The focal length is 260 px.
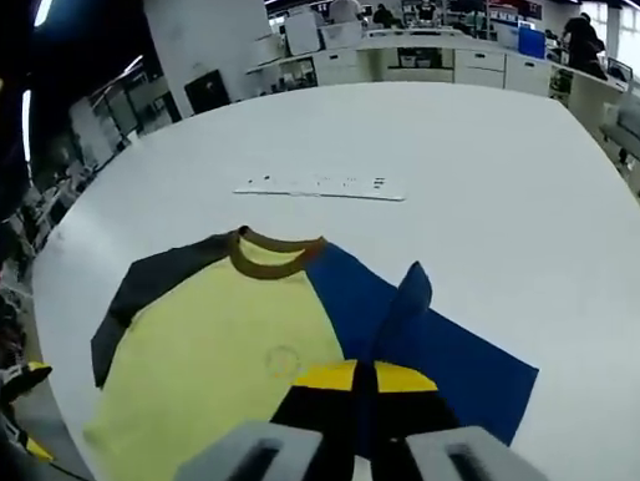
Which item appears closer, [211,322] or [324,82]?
[211,322]

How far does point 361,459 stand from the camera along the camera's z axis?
0.148m

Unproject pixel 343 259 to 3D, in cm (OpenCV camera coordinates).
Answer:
(2.5, 2.1, 28.4)

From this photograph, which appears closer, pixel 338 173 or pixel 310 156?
pixel 338 173

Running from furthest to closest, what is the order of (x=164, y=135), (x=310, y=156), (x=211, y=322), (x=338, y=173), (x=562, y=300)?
(x=164, y=135) > (x=310, y=156) > (x=338, y=173) > (x=211, y=322) > (x=562, y=300)

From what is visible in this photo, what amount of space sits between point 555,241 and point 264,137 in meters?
0.620

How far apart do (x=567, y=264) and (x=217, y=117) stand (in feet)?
3.666

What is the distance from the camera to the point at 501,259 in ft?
0.768

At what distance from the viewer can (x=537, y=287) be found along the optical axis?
0.653 feet

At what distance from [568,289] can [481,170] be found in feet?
0.749

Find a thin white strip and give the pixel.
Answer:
(320,186)

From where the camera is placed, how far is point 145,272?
0.360 meters

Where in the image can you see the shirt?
[217, 349]

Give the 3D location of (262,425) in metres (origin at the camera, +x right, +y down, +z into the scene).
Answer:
(-0.019, 0.053, 0.061)

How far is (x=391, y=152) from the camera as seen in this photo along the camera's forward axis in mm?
419

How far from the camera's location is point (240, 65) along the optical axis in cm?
212.4

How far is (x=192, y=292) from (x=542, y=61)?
240.6cm

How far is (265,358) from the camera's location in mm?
229

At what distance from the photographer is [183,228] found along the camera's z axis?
0.428m
